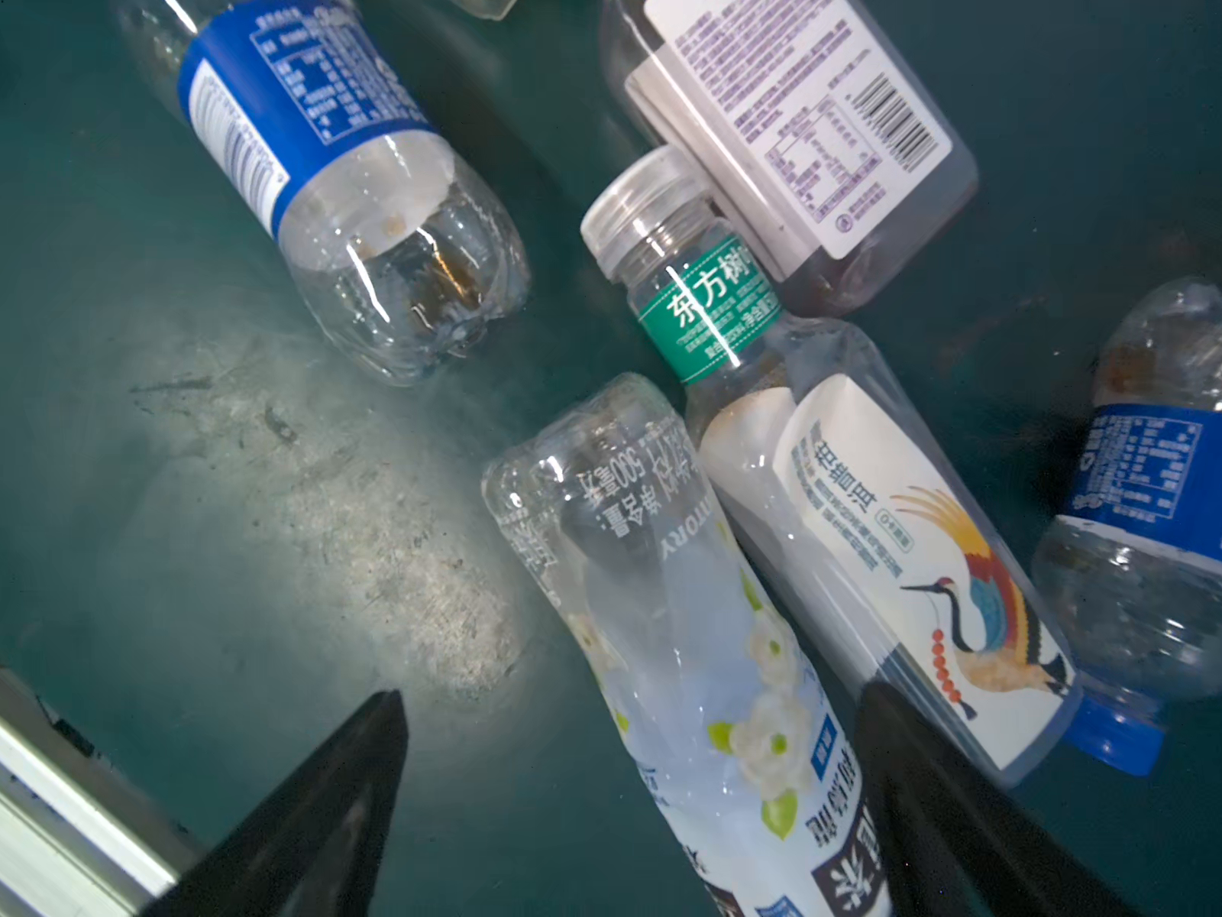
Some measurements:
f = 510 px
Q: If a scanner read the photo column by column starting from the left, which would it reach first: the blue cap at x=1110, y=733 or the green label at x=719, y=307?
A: the green label
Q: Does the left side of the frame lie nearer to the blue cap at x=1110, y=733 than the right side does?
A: no
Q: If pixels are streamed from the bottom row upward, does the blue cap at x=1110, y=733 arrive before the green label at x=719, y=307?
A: yes
